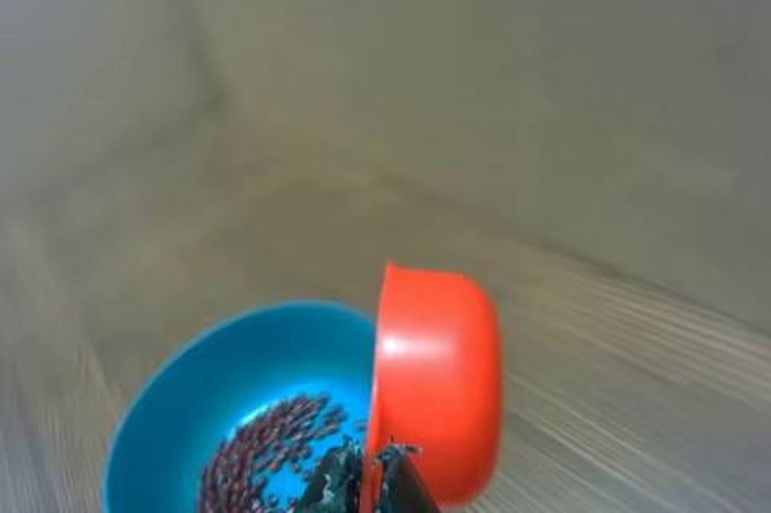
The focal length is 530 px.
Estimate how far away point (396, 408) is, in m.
0.113
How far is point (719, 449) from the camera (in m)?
0.308
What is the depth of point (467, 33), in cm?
41.5
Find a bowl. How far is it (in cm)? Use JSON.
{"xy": [293, 348], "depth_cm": 35.1}
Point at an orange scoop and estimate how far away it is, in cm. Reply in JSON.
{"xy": [438, 340], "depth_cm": 12.0}
